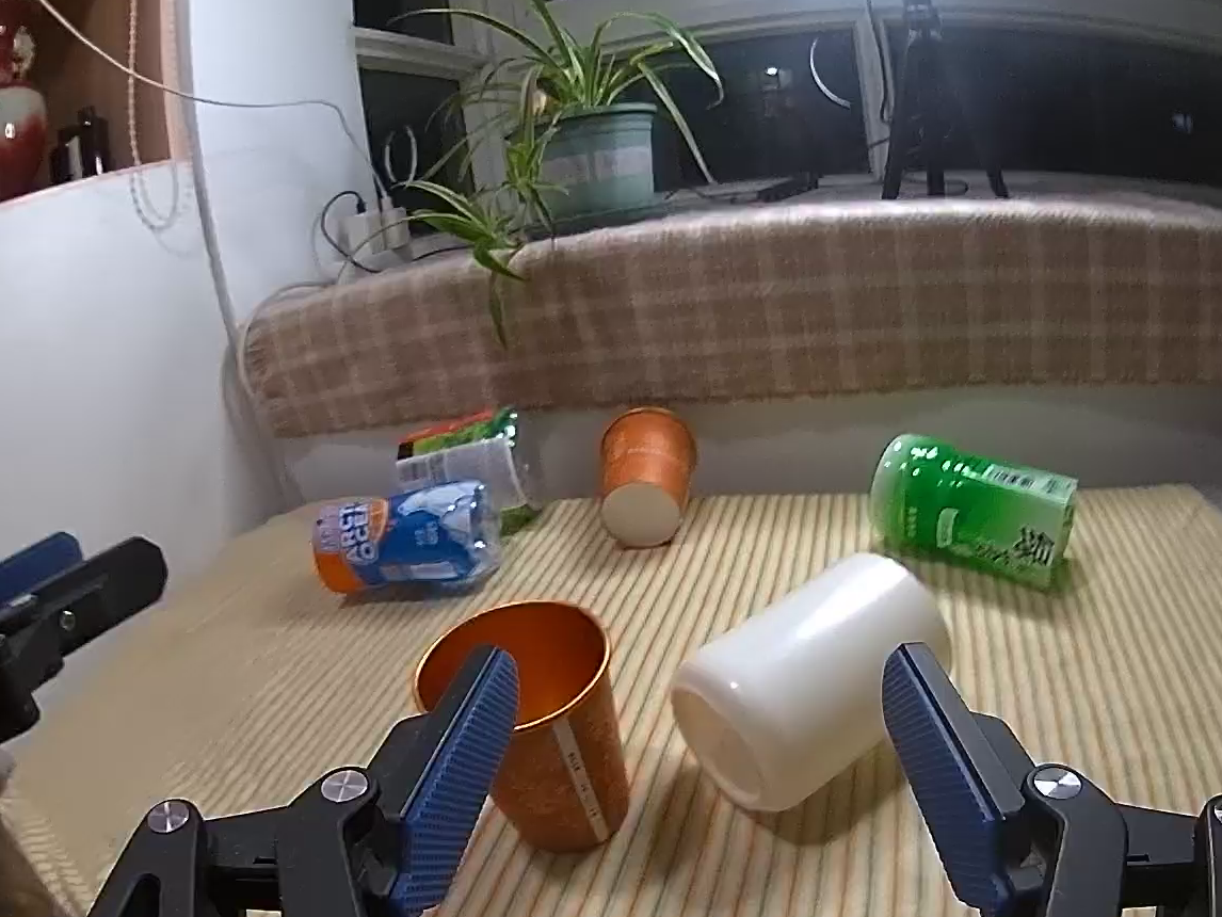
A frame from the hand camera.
If a spotlight sweeping sideways lit the orange metal cup at (x=543, y=733) first and then the white cup at (x=808, y=680), which way was it moving, left or right?
right
Advising a photographer using on-camera flash on two matching objects: which risks being overexposed, the white cup at (x=808, y=680) or the orange paper cup at (x=644, y=472)?
the white cup
If I want to set a napkin beside the orange metal cup at (x=543, y=733) on the side facing the white cup at (x=808, y=680), which side of the orange metal cup at (x=543, y=733) is that in the image, right or left?
right
